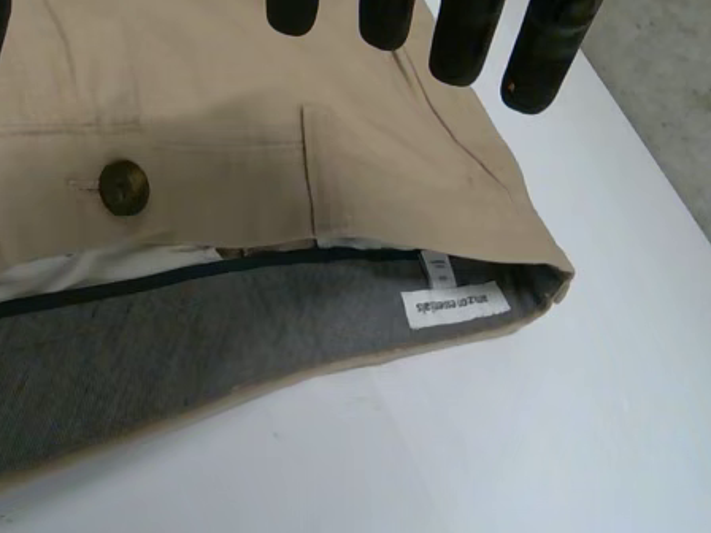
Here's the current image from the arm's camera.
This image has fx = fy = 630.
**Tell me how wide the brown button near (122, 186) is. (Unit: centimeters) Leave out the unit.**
1.7

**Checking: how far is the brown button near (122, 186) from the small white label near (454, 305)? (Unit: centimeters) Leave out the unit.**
16.5

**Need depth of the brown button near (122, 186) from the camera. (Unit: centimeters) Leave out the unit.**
21.8

